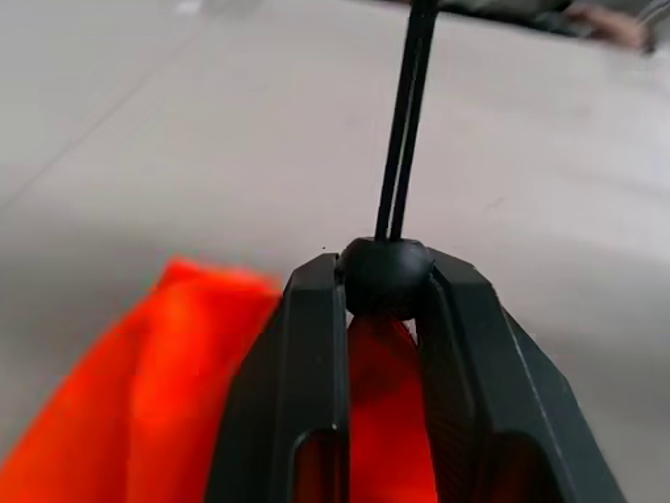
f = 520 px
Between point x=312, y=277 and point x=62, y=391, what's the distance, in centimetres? That's roughly 9.8 centimeters.
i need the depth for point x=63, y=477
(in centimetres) Around 13.3 centimeters.
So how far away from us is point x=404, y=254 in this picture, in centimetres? Point x=404, y=254 sits about 9.3 centimeters away.
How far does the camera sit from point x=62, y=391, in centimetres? Estimated at 14.5 centimeters.
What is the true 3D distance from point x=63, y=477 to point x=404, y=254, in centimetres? Around 10.8 centimeters, point to point.
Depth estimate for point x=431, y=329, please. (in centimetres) It's roughly 8.2 centimeters from the lens.
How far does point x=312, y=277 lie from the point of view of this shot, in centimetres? About 8.9 centimeters.
